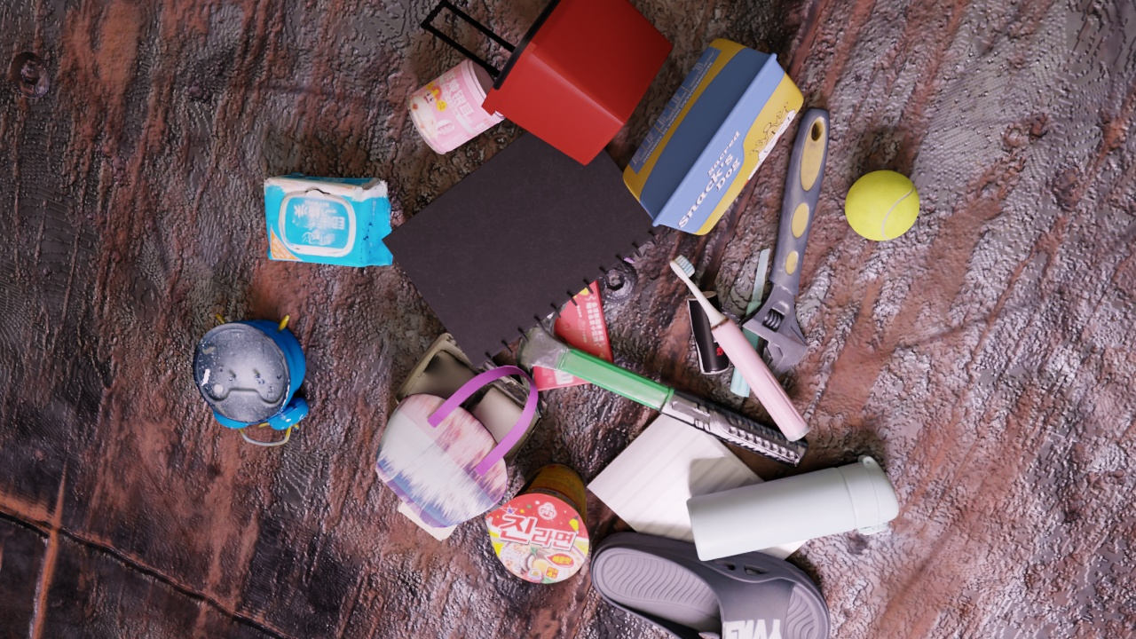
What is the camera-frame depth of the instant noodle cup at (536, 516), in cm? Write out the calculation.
Opposite edges: (547, 464), (547, 584)
Physical size across the view ≈ 12.8 cm
Size in pixels = 584 - 464 = 120 px
Focal length ≈ 810 px
Distance = focal length · physical size / size in pixels = 810 · 12.8 / 120 = 86.4 cm
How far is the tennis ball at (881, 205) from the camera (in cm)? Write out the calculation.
Opposite edges: (844, 205), (919, 205)
Physical size across the view ≈ 7.1 cm
Size in pixels = 919 - 844 = 75 px
Distance = focal length · physical size / size in pixels = 810 · 7.1 / 75 = 76.7 cm
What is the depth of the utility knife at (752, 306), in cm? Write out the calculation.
Opposite edges: (765, 248), (739, 396)
Physical size across the view ≈ 15.5 cm
Size in pixels = √((765 - 739)² + (396 - 248)²) = 150 px
Distance = focal length · physical size / size in pixels = 810 · 15.5 / 150 = 83.7 cm
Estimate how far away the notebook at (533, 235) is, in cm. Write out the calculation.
Opposite edges: (426, 303), (616, 164)
Physical size across the view ≈ 23.3 cm
Size in pixels = √((616 - 426)² + (303 - 164)²) = 235 px
Distance = focal length · physical size / size in pixels = 810 · 23.3 / 235 = 80.3 cm
